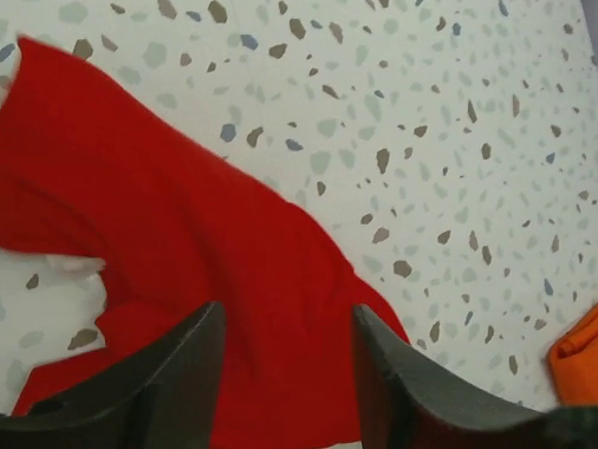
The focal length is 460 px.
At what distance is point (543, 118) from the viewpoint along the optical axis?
54.3cm

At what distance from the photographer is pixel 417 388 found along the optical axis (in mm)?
80

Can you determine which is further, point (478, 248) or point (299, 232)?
point (478, 248)

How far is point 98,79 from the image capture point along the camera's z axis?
288mm

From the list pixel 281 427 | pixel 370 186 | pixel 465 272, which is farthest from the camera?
pixel 465 272

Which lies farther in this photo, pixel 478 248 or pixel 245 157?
pixel 478 248

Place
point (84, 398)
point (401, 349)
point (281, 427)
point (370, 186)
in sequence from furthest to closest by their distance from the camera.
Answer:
1. point (370, 186)
2. point (281, 427)
3. point (401, 349)
4. point (84, 398)

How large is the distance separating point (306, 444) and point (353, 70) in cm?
32.2

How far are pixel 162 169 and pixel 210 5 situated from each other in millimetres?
158

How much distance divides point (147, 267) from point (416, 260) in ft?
0.812

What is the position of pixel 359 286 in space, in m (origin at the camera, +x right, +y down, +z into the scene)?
(0.051, 0.052, 0.381)

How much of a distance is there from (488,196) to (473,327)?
140 mm

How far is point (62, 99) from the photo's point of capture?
0.905ft

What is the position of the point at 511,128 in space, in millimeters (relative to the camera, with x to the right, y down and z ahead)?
(240, -109, 515)

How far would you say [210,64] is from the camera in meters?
0.364

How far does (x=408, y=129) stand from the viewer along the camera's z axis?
44.6 centimetres

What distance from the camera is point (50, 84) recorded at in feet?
0.903

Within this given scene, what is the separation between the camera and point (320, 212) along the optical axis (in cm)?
39.1

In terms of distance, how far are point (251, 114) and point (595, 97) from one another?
493mm

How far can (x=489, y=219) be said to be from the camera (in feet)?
1.581

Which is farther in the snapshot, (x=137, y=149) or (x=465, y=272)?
(x=465, y=272)

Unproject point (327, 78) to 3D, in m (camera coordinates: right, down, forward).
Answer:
(0.026, -0.129, 0.411)

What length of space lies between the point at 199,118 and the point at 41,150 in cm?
11.6
